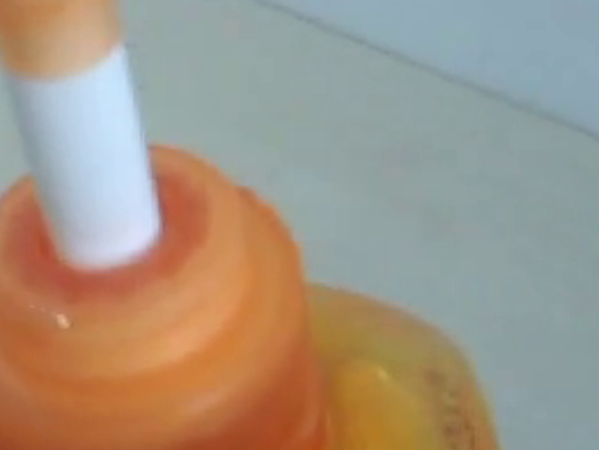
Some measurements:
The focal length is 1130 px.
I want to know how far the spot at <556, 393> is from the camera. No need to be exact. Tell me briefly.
Depth: 41 centimeters.
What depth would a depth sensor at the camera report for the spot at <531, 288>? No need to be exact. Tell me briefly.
I'd estimate 46 centimeters.
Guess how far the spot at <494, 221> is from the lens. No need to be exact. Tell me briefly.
Close to 49 centimeters.
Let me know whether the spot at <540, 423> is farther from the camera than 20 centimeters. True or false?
true
